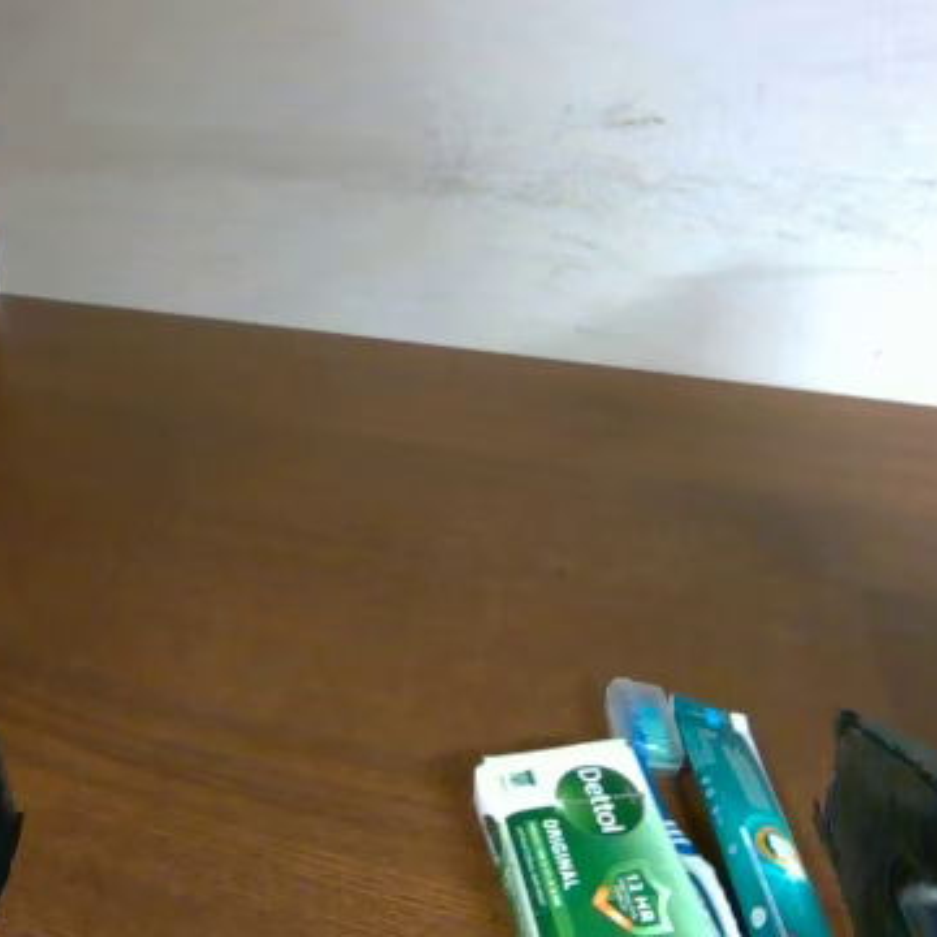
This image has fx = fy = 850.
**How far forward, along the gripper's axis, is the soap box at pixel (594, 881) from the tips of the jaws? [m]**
0.092 m

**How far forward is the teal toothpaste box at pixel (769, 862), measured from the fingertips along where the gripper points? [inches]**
4.2 in

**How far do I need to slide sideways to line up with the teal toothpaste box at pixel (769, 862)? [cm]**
right: 10.4 cm

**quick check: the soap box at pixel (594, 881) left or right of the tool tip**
right

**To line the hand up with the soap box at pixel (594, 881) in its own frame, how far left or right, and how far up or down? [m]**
right: 0.048 m, down: 0.136 m

